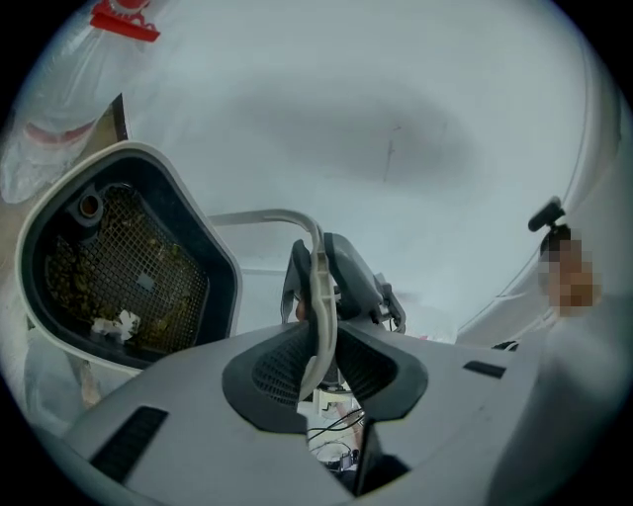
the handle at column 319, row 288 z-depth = 11.1cm
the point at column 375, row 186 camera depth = 35.6cm
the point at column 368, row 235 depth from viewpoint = 45.2cm
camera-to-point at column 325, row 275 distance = 11.6cm
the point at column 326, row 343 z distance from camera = 9.8cm
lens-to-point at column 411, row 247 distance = 48.4cm
